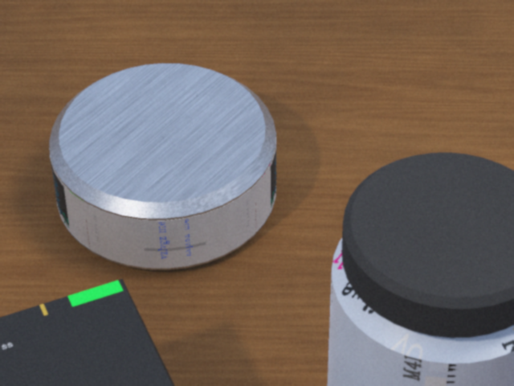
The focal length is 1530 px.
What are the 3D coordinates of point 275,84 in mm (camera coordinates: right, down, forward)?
(8, -46, 642)

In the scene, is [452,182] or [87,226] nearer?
[452,182]

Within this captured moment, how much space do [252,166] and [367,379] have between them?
167 mm

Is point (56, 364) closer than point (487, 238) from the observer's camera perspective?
No

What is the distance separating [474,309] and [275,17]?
0.321m

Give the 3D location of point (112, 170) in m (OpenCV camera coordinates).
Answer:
(-0.052, -0.008, 0.556)

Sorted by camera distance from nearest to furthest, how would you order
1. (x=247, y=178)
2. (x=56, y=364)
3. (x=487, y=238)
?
(x=487, y=238), (x=56, y=364), (x=247, y=178)

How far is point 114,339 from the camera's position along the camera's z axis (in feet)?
1.520

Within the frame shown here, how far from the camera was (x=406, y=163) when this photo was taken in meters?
0.408

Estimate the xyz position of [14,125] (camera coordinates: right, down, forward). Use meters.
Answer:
(-0.099, -0.028, 0.626)

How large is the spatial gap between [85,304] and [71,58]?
0.206m

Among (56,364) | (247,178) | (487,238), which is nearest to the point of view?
(487,238)

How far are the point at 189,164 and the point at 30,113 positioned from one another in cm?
10.3

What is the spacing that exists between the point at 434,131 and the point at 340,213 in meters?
0.061

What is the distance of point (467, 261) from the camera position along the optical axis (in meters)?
0.382

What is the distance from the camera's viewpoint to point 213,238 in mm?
557

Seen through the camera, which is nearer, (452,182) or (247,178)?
(452,182)

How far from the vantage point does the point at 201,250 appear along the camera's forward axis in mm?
559

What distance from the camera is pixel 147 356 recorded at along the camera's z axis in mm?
459

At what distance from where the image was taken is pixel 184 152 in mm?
562

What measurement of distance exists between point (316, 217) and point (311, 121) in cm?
5.5

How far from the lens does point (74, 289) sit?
56.2 centimetres

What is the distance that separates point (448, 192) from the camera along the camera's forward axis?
0.400 metres
